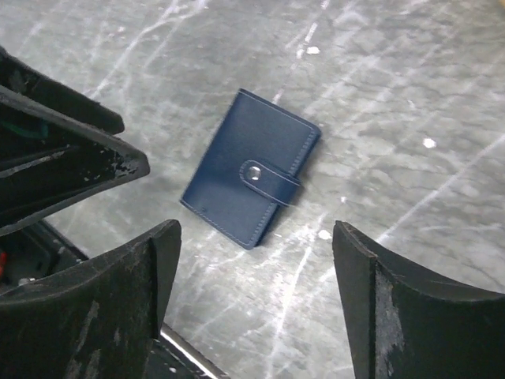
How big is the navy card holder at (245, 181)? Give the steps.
Physical size ≈ 10.3 cm
Edge pixels: (219, 231), (284, 110)
Size in the image = √((284 - 219)² + (231 - 110)²) = 137 px
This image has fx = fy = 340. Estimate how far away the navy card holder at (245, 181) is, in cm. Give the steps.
Depth = focal length · physical size / size in the image = 340 · 10.3 / 137 = 25.6 cm
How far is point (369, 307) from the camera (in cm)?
9.8
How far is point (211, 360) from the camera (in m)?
0.27
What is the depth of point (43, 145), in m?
0.15
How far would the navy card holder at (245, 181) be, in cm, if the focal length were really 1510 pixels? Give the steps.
Depth = focal length · physical size / size in the image = 1510 · 10.3 / 137 = 113.5 cm
